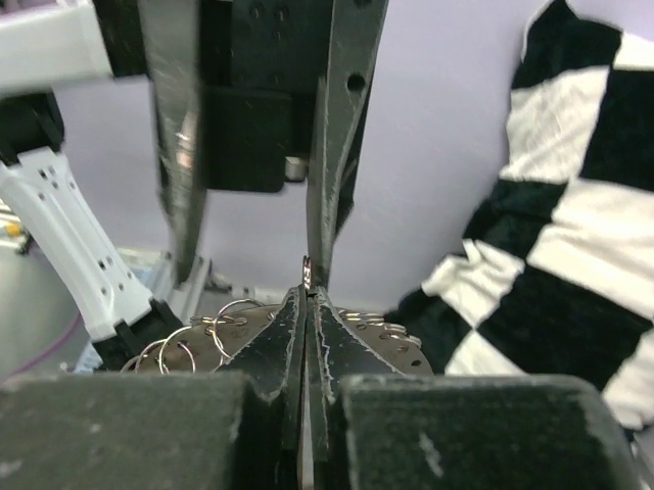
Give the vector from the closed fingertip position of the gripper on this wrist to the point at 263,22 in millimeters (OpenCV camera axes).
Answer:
(-19, -108, 29)

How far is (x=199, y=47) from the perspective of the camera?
0.162 meters

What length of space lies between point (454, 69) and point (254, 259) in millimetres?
456

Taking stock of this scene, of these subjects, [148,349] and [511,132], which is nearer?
[148,349]

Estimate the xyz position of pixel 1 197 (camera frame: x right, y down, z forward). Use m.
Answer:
(-0.314, -0.046, 0.411)

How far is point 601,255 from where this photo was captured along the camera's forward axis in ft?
1.810

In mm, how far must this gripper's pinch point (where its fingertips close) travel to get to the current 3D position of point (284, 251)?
660

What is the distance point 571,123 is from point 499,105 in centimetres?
11.9

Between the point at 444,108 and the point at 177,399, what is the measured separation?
0.704 meters

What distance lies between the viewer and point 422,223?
781 mm

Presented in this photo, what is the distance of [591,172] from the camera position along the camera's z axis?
0.565 m

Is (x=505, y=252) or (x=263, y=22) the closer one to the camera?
(x=263, y=22)

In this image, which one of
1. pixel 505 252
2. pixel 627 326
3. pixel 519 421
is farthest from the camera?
pixel 505 252

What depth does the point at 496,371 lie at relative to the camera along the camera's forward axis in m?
0.594

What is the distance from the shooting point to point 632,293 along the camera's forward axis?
1.774 ft

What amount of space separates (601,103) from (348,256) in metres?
0.443

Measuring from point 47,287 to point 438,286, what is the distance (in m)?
0.602

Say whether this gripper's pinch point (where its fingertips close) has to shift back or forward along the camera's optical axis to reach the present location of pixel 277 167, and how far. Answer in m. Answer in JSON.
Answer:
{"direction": "forward", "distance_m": 0.063}

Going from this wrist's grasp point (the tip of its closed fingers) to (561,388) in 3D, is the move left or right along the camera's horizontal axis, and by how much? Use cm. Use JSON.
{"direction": "right", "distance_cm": 2.5}

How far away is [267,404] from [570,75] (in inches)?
26.60

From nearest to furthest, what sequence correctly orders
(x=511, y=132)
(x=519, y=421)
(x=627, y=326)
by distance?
(x=519, y=421) → (x=627, y=326) → (x=511, y=132)

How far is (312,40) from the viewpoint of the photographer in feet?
0.604

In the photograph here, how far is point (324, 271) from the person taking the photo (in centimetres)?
15.5

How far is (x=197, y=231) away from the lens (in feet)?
0.507

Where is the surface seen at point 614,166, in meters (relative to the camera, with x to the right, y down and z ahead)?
(0.353, -0.096, 0.552)

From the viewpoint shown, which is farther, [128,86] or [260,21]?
[128,86]

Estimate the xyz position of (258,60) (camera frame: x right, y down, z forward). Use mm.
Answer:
(-29, -78, 186)
